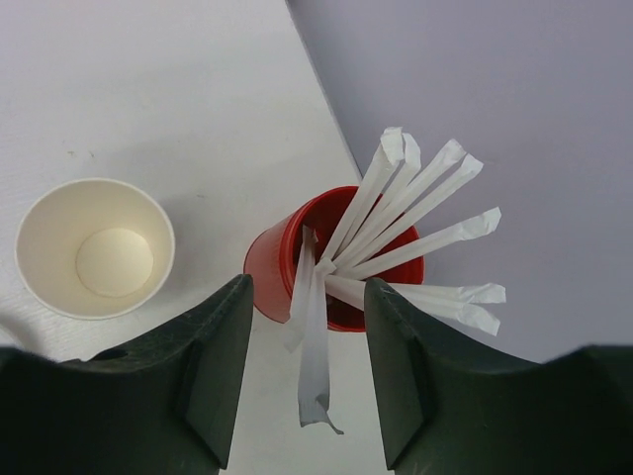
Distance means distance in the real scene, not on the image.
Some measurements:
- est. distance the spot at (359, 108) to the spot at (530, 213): 231 mm
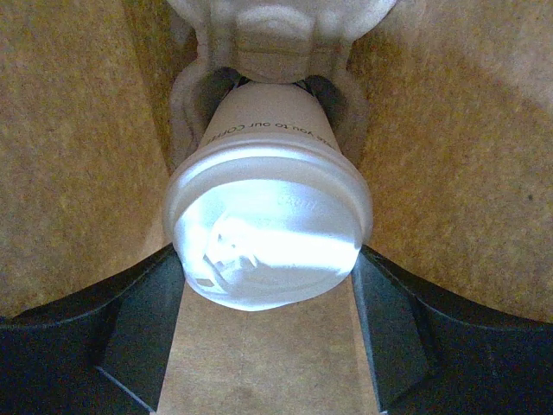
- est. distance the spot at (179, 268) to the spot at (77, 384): 68 mm
